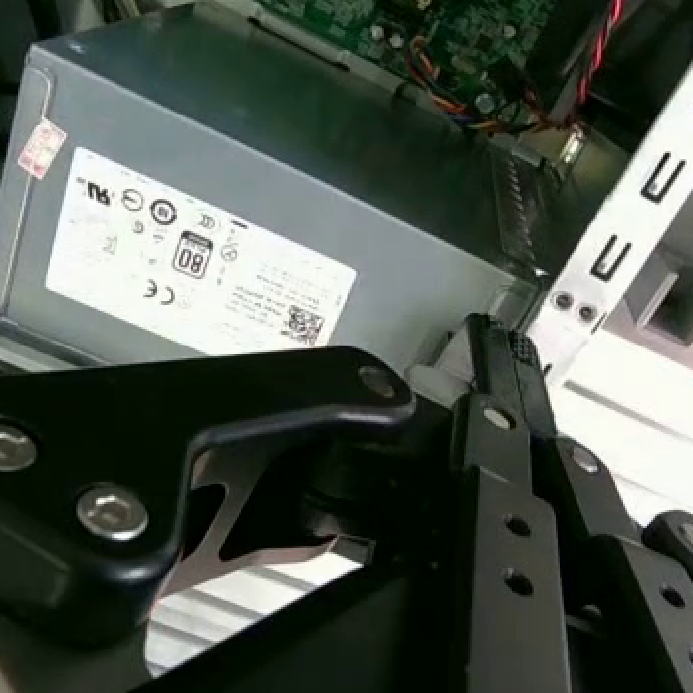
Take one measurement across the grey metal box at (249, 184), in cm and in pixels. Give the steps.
Real size ≈ 15.0 cm
Opposite edges: (3, 180), (493, 189)
Apparent size = sqrt((493 - 3)^2 + (189 - 180)^2) = 490 px
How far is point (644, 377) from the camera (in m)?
0.405
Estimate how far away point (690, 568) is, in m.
0.111
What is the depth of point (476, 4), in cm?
29.9
